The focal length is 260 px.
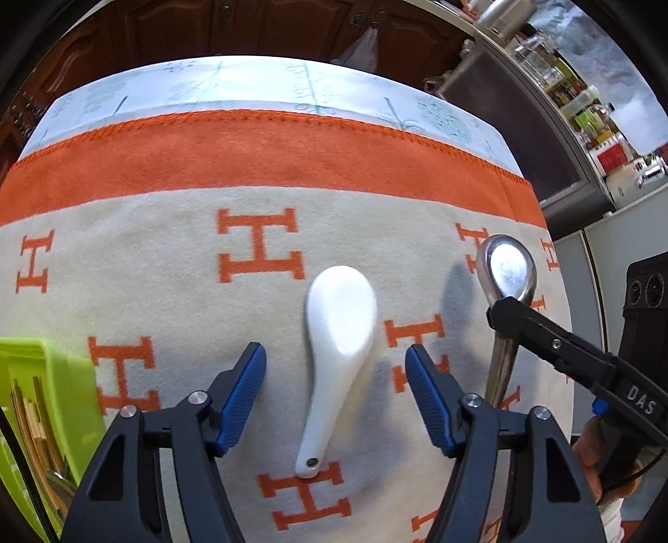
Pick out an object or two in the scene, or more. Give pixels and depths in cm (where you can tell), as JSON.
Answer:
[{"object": "blanket", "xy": [166, 259], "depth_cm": 11.7}, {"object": "tray", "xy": [45, 401]}, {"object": "metal spoon", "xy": [505, 284], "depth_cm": 11.4}, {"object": "ceramic spoon", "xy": [340, 334], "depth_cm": 12.2}]

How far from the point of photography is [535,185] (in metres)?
0.486

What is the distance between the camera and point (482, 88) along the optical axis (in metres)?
0.526

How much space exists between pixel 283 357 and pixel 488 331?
0.156 m

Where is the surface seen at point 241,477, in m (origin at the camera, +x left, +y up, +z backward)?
(0.048, -0.102, -0.100)

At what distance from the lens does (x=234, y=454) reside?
104 millimetres

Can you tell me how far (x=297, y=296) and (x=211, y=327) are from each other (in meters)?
0.048

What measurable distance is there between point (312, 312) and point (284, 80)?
217 millimetres

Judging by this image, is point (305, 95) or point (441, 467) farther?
point (305, 95)

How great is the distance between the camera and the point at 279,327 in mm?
129

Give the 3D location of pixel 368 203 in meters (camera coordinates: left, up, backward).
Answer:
(-0.024, 0.053, -0.165)

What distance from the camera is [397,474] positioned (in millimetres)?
125

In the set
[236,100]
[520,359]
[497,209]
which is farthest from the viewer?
[497,209]

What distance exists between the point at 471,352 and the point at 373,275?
0.095 m

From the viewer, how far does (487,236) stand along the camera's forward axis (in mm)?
201

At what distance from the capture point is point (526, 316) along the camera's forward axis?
0.316 feet

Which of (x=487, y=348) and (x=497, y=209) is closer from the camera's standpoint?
(x=487, y=348)

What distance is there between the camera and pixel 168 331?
110 millimetres
